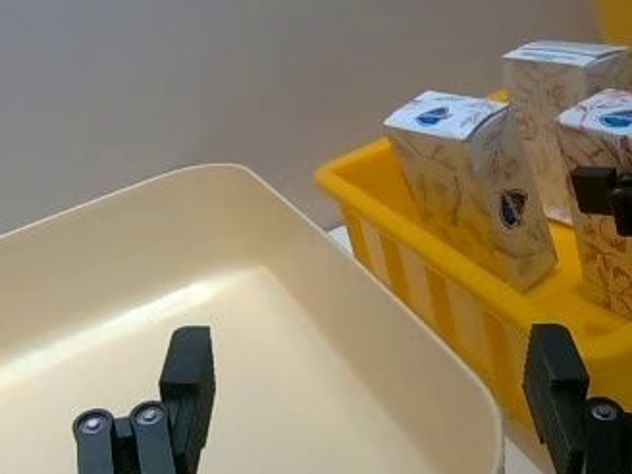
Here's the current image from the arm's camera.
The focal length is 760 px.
[request] Out of the spot at (567, 320) and the spot at (191, 49), which is closer in?
[reply] spot at (567, 320)
[request] Camera-to-spot at (105, 193) range? [millimeters] Number only.
[reply] 468
[request] How far does the spot at (359, 210) lie from the point of view of this shot? [millimeters] Number only.
[reply] 383
[request] Is the camera closer to the spot at (191, 378) than to the spot at (330, 368)?
[reply] Yes
[request] Please tell me the depth of the spot at (434, 322) as seen from the camera. [millimeters] Number only.
[reply] 360
[request] Determine the distance from the spot at (330, 368) to the spot at (434, 322). [millimeters] Number only.
[reply] 58
